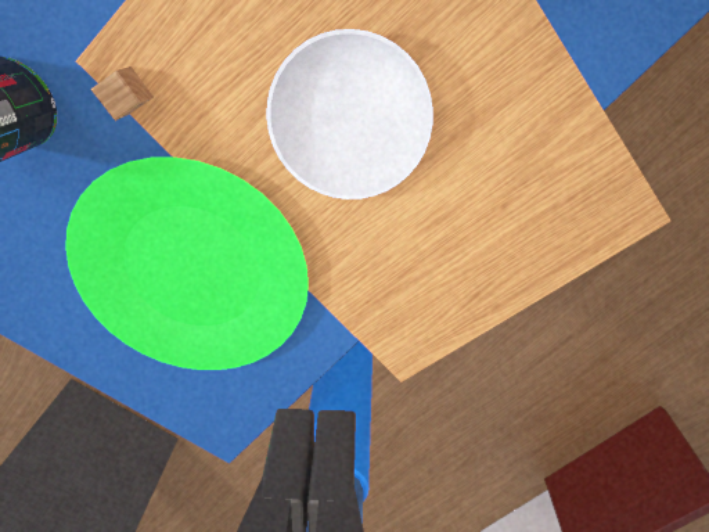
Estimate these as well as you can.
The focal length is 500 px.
Which one is closer to the lens, the bowl at pixel (349, 114) or the plate at pixel (187, 263), in this image?
=> bowl
What depth does the camera see the cube at pixel (122, 93) at, in cm?
=> 38.9
Please tell me the depth of point (393, 250) as seen from the camera. Use cm.
=> 47.2
Work out which of point (238, 313) and point (105, 442) is closer to the camera.
=> point (238, 313)
Give the depth of point (119, 245) relative to the camera. Use cm.
=> 47.9
